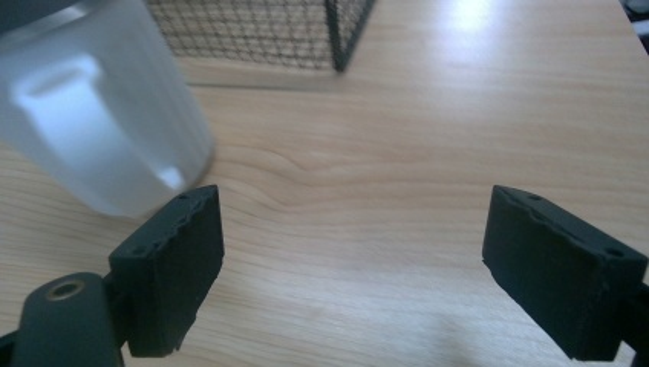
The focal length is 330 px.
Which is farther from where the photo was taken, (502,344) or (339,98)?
(339,98)

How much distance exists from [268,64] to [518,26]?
0.629 ft

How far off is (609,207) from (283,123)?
0.588ft

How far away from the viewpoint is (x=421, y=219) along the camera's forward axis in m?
0.16

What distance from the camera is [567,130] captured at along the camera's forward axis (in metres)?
0.18

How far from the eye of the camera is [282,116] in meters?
0.22

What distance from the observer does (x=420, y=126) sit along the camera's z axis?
0.20 m

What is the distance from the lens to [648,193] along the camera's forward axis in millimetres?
154

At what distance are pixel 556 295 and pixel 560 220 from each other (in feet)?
0.05

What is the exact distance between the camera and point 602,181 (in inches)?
6.33

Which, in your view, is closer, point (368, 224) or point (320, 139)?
point (368, 224)

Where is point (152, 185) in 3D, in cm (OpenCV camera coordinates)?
(-6.3, 0.1, 12.2)

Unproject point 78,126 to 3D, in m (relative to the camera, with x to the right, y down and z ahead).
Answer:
(-0.076, -0.018, 0.103)

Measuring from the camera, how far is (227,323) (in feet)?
0.47

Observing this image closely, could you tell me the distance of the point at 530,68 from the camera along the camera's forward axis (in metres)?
0.22

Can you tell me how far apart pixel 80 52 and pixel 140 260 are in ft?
0.32

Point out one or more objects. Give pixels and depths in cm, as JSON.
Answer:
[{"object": "mug", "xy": [100, 121], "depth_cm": 10.4}]

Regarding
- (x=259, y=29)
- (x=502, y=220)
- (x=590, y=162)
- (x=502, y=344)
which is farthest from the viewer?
(x=259, y=29)
